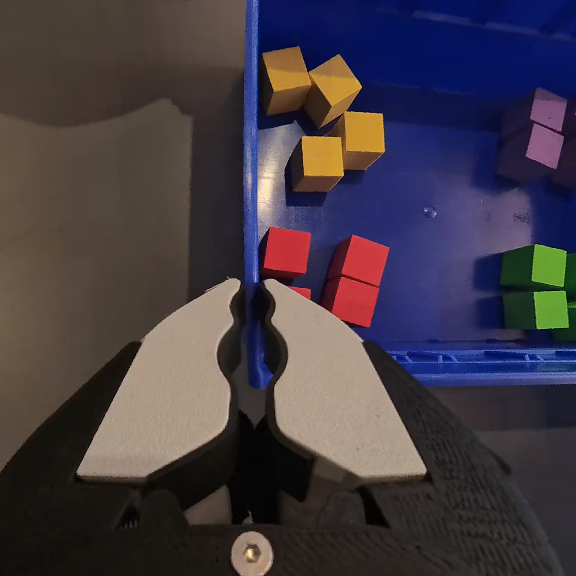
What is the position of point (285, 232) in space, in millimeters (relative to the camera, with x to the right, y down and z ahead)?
(-4, -31, 210)

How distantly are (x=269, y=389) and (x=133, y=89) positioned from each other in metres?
0.230

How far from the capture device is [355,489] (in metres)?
0.061

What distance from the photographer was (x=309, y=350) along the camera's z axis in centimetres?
9.2

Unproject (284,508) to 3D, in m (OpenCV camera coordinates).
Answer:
(-0.004, 0.136, 0.209)

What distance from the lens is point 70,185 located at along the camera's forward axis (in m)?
0.209

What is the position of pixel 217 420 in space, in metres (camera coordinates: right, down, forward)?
(-0.015, 0.028, 0.070)

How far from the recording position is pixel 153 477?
2.32 inches

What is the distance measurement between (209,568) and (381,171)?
0.843 ft

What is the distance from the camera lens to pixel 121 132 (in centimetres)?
22.2

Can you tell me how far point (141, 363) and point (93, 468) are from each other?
29 mm

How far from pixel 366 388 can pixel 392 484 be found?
0.023 m

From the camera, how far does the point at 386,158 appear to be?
0.863 feet

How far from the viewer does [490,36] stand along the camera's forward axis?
0.798ft

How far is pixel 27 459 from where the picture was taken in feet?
0.195

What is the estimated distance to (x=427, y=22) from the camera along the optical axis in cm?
23.1
